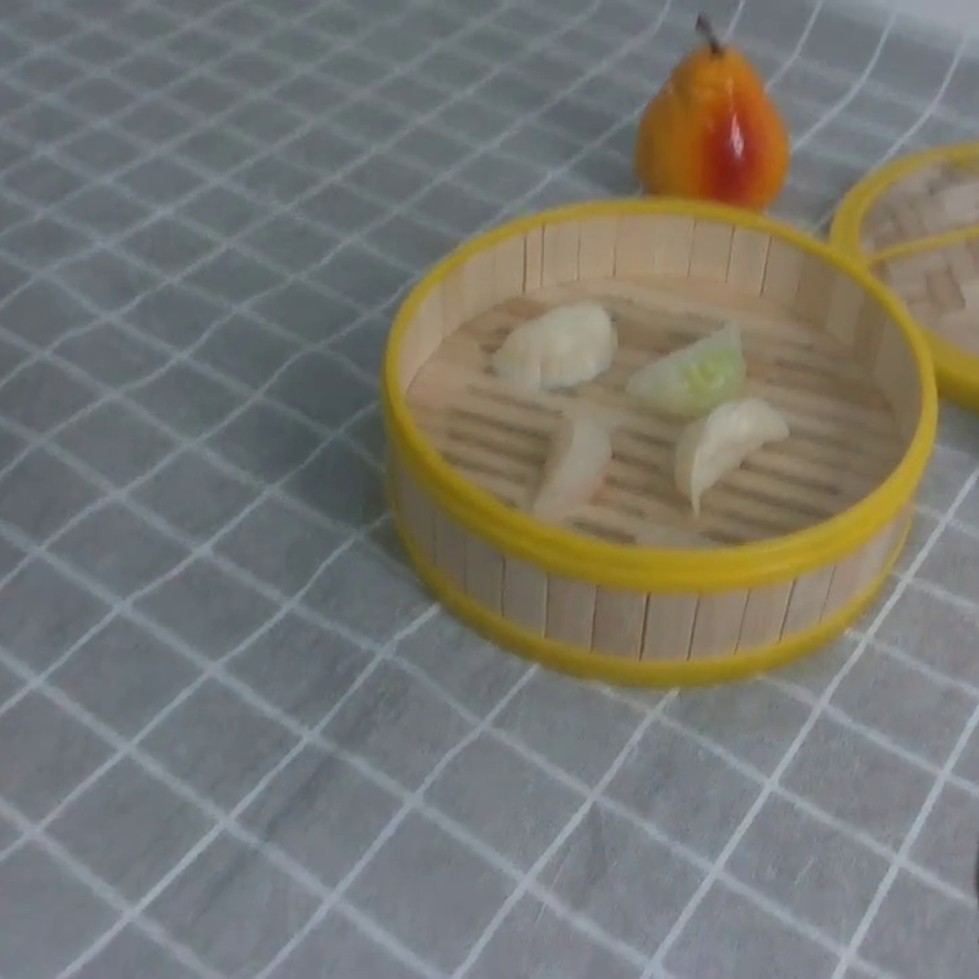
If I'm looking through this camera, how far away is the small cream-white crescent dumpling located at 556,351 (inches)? about 20.7 inches
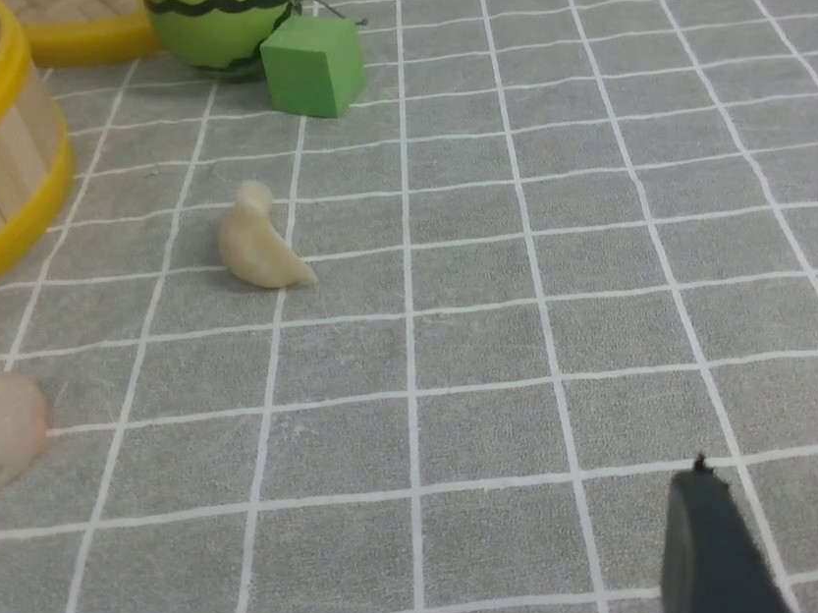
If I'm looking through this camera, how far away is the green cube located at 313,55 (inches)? about 16.1 inches
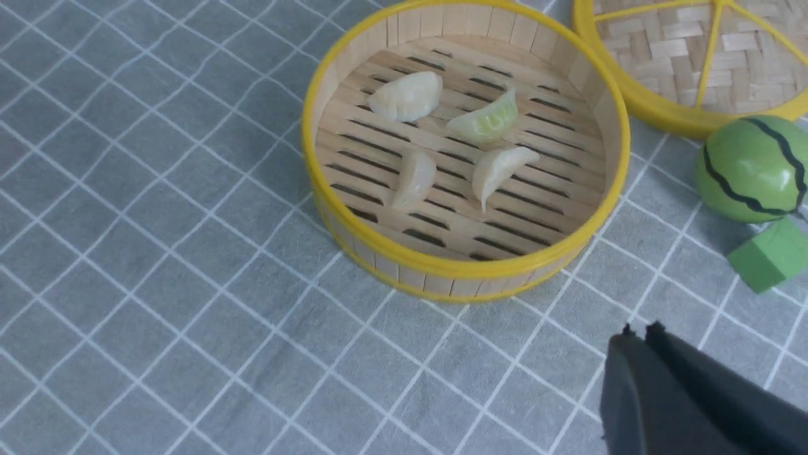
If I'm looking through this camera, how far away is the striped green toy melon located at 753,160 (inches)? about 14.6 inches
